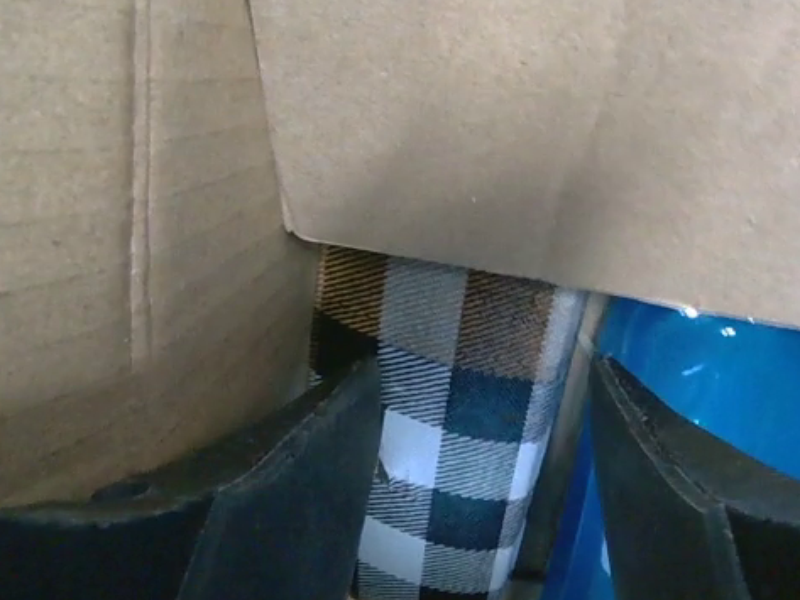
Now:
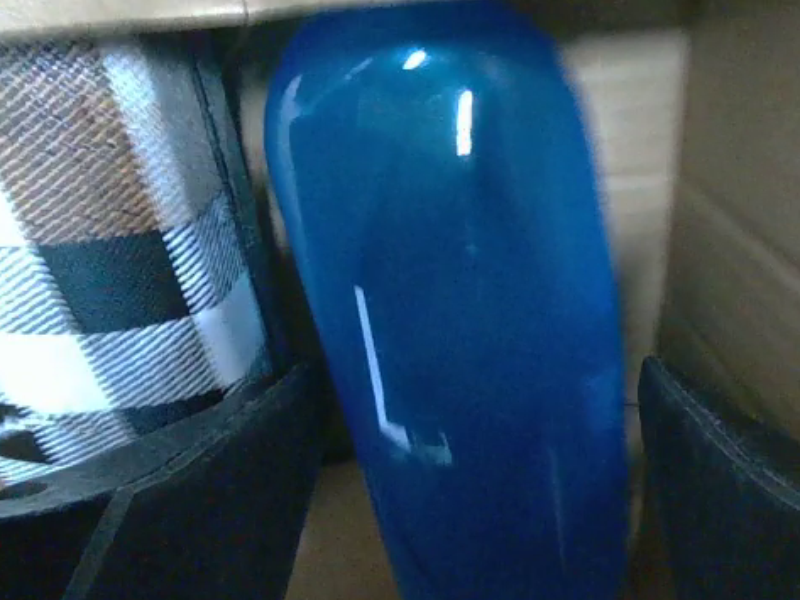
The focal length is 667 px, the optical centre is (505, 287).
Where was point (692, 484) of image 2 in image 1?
on the gripper
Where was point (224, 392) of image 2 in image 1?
on the gripper
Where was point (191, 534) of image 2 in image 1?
on the gripper
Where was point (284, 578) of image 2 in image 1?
on the gripper
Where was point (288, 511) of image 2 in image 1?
on the gripper
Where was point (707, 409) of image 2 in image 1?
on the gripper
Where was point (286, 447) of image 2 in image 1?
on the gripper
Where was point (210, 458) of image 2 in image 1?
on the gripper
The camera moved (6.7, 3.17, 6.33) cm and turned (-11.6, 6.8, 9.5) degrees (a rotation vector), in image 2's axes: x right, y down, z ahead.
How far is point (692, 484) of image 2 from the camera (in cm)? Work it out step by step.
In image 1: it moves with the camera, so can't triangulate
Depth by eye ≈ 10.7 cm
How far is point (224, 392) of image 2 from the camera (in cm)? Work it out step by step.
In image 1: it moves with the camera, so can't triangulate
Depth by eye ≈ 11.7 cm
